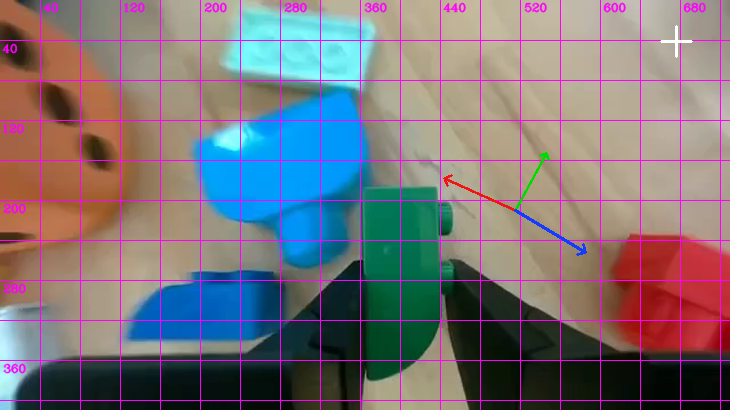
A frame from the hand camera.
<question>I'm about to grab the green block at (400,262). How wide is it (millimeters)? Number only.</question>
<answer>22</answer>
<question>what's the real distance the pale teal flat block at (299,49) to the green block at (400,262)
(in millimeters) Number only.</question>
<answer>118</answer>
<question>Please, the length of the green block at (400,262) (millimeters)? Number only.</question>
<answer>44</answer>
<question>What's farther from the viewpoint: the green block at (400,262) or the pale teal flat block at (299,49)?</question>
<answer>pale teal flat block</answer>
